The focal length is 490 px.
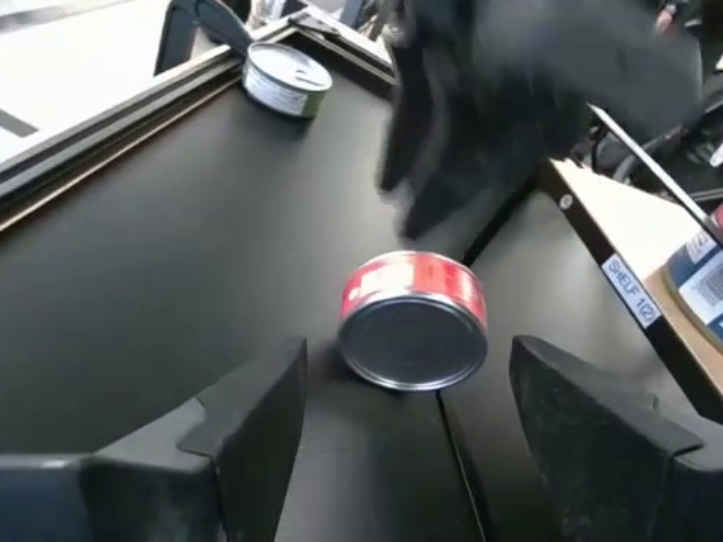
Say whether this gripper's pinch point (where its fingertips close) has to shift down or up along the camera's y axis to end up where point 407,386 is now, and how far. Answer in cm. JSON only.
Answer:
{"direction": "down", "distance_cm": 4.8}

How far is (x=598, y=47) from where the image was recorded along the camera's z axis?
4.65 inches

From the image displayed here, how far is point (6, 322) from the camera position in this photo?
0.756ft

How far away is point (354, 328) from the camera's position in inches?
10.31

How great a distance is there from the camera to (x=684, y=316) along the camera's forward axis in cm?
18.9

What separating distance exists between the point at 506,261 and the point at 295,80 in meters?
0.269

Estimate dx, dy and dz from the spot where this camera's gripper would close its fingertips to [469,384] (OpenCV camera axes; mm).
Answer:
(61, 58, 222)

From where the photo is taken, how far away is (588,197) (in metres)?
0.239

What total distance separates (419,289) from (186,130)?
260 mm

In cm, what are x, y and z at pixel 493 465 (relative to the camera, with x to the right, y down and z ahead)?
(8.0, 11.8, 29.3)

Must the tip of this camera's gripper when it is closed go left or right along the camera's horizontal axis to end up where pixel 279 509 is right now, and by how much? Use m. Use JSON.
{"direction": "left", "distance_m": 0.026}

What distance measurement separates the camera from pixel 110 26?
2135 mm

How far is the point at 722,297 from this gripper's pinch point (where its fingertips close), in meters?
0.145

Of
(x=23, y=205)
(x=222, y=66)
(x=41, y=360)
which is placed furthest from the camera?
(x=222, y=66)

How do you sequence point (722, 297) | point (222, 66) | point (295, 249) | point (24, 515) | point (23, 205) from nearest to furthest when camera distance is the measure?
point (24, 515) → point (722, 297) → point (23, 205) → point (295, 249) → point (222, 66)

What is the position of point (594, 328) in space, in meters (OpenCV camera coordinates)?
(0.217, 0.054, 0.449)

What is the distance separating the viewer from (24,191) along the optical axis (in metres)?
0.280

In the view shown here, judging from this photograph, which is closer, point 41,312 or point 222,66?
point 41,312

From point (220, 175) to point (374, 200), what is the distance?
0.136 meters

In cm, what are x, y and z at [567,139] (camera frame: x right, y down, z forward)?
(7.2, -4.6, 17.0)

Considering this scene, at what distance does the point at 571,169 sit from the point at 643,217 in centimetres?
4.6

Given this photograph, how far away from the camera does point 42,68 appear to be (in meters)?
1.746

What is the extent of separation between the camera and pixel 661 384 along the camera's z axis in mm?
433

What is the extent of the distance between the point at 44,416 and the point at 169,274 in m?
0.103

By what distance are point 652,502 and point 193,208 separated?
323 millimetres

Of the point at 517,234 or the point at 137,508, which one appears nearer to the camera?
the point at 137,508

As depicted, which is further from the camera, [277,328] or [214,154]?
[214,154]
